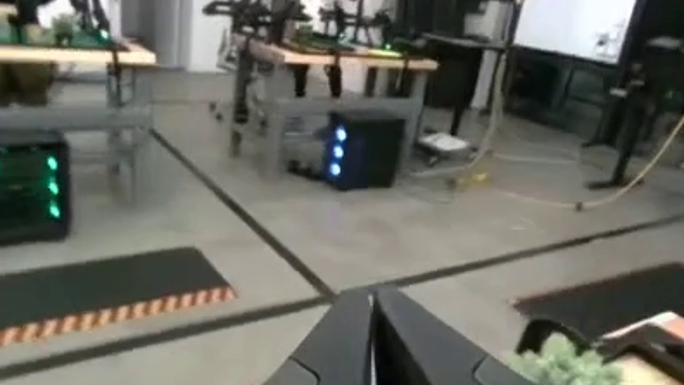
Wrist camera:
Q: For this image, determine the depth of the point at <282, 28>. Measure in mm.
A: 3696 millimeters
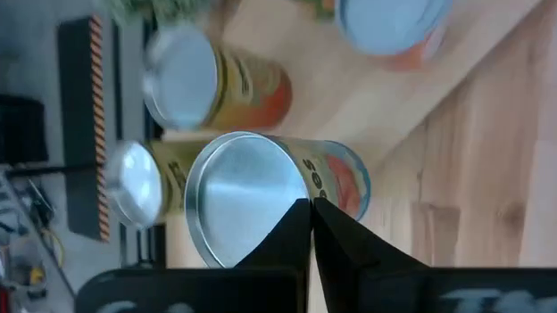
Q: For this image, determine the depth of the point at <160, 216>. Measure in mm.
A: 219 millimeters
